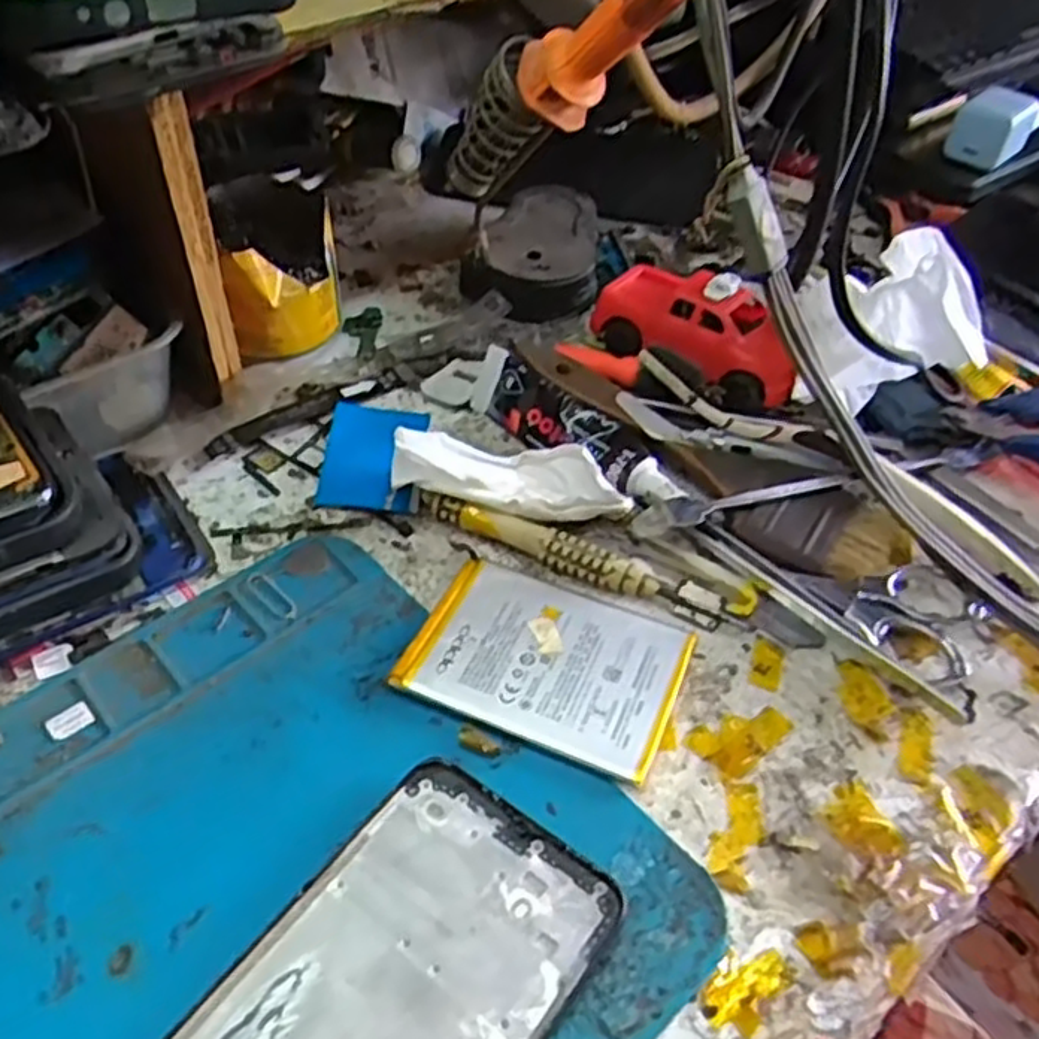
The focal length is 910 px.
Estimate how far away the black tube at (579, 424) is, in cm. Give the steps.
Edge pixels: (483, 361), (687, 497)
Actual span ≈ 10.0 cm
Span in pixels = sqrt((687 - 483)^2 + (497 - 361)^2) = 245 px
Depth = focal length * actual span / span in pixels = 910 * 10.0 / 245 = 37.1 cm
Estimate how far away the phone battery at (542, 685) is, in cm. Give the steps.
Edge pixels: (426, 619), (671, 716)
Actual span ≈ 8.8 cm
Span in pixels = sqrt((671 - 426)^2 + (716 - 619)^2) = 264 px
Depth = focal length * actual span / span in pixels = 910 * 8.8 / 264 = 30.3 cm
